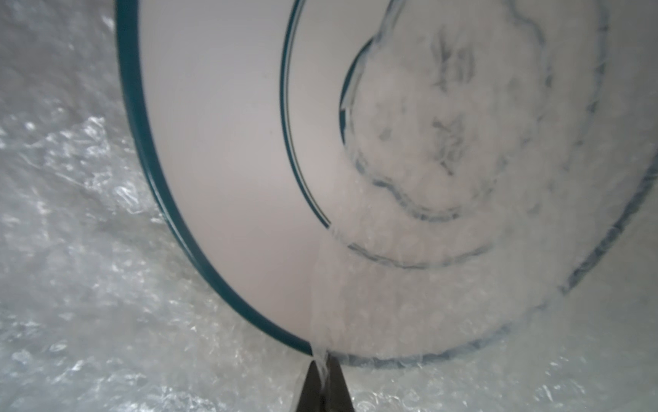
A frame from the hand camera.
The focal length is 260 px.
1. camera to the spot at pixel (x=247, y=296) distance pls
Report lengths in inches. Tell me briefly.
In this image, the depth of the spot at pixel (x=247, y=296) is roughly 3.9in.
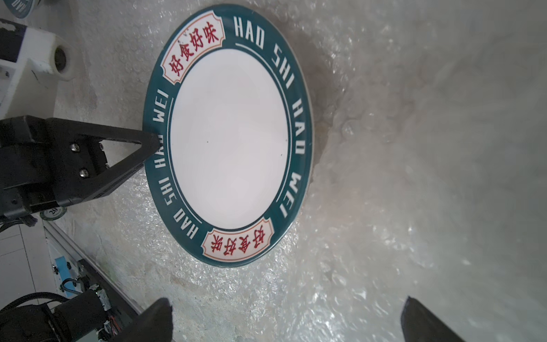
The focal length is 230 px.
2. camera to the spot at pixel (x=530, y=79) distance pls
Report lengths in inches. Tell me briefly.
In this image, the depth of the spot at pixel (x=530, y=79) is roughly 3.8in.
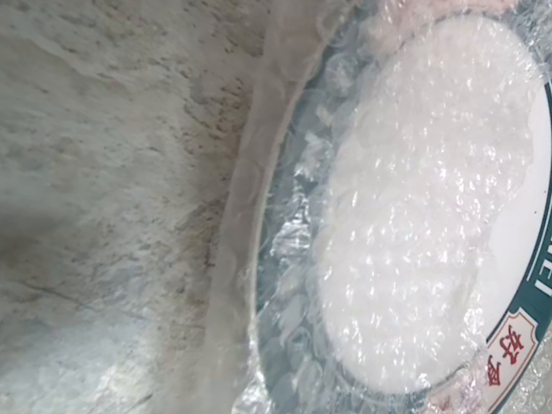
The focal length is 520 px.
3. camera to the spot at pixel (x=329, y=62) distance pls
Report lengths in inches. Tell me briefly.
In this image, the depth of the spot at pixel (x=329, y=62) is roughly 5.1in.
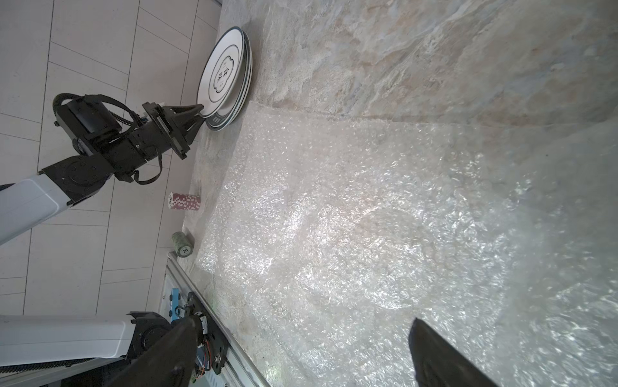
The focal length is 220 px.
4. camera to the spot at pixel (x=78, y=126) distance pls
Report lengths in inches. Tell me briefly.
In this image, the depth of the spot at pixel (x=78, y=126) is roughly 13.9in.
